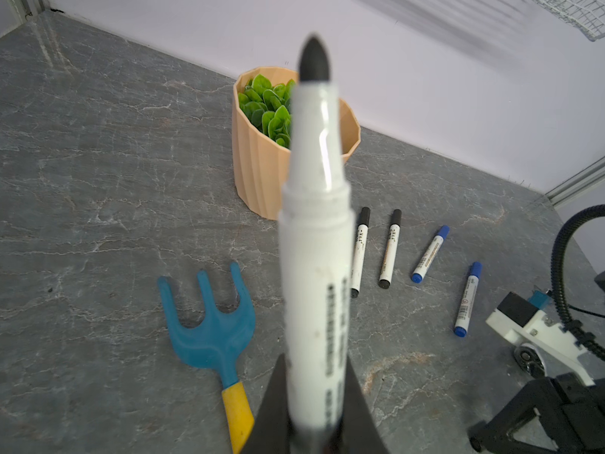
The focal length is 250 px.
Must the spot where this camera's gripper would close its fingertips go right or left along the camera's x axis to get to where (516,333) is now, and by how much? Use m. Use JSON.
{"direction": "right", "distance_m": 0.224}

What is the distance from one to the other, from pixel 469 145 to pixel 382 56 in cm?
29.9

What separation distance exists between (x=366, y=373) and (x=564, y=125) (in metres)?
0.678

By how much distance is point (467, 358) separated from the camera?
321 mm

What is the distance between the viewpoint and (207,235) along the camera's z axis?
0.952ft

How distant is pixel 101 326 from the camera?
8.58 inches

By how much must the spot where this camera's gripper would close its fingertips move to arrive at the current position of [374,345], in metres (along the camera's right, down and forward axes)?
(0.080, 0.075, 0.194)

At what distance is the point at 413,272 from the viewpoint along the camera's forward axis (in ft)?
1.158

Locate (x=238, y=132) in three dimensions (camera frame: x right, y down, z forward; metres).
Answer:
(-0.061, -0.084, 0.244)

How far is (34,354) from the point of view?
197 millimetres

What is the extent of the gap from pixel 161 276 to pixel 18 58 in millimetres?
341

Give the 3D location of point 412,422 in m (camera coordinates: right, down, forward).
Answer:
(0.112, 0.186, 0.261)

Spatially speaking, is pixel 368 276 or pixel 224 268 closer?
pixel 224 268

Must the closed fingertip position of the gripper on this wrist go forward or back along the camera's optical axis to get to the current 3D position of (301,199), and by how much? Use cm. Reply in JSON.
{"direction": "back", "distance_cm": 5.0}

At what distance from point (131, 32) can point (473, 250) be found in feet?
2.256

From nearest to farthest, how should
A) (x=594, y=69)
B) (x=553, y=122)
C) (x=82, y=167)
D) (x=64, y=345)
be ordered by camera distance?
(x=64, y=345) → (x=82, y=167) → (x=594, y=69) → (x=553, y=122)

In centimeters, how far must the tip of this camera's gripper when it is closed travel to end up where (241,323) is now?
15.3

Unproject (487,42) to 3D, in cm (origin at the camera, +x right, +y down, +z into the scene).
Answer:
(32.6, -30.4, 43.9)

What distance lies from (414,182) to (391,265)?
0.699 ft

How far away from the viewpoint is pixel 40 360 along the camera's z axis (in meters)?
0.196

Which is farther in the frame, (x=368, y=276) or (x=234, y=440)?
(x=368, y=276)

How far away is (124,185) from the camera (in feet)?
0.945

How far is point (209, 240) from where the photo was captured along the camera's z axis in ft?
0.945

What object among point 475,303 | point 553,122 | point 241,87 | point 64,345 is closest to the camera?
point 64,345

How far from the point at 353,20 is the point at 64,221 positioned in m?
0.478

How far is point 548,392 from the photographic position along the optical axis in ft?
0.715

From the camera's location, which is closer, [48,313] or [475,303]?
[48,313]
